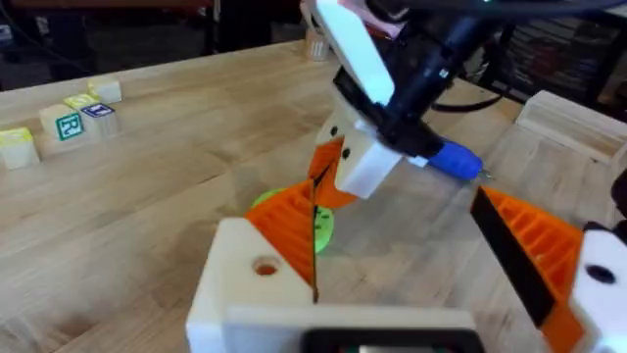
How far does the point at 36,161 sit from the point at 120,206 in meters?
0.117

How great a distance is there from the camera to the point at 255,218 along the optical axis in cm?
12.8

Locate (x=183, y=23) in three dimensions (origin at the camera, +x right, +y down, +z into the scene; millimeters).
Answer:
(-1126, -1390, 3160)

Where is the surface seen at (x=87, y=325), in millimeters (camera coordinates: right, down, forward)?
(-169, 109, 270)

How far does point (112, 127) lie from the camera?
1.492ft

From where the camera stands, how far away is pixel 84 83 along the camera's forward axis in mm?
540

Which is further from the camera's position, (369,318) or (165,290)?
(165,290)

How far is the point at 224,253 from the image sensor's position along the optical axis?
0.350 feet

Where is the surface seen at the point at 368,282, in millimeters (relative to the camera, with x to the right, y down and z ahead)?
(57, 101, 351)

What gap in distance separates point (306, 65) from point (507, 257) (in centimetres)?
70.4

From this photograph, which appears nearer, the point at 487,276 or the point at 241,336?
the point at 241,336

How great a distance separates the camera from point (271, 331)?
0.085m

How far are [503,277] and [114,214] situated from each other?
0.415m

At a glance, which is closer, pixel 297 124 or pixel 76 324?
pixel 76 324

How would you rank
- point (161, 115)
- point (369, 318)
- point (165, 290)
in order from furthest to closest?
1. point (161, 115)
2. point (165, 290)
3. point (369, 318)

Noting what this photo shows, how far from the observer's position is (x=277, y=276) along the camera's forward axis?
0.099 m

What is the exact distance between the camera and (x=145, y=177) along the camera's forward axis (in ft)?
1.336

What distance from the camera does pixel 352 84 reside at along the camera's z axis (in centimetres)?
29.3

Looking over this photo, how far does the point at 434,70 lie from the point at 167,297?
0.281m

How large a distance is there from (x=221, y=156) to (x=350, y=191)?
0.735ft

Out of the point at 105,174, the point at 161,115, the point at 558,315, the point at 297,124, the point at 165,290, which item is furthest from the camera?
the point at 297,124

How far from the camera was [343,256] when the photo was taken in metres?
0.371

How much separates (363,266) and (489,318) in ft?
0.419
